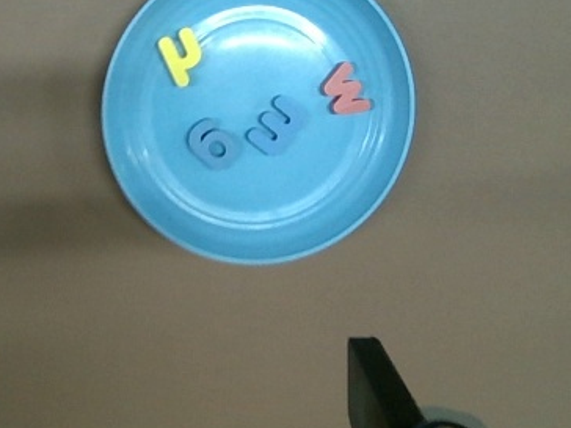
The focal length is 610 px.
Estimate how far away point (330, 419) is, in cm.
44.8
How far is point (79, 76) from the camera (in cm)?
39.3
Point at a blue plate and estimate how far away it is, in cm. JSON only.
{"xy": [261, 96], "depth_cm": 40.1}
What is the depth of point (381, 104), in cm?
40.1
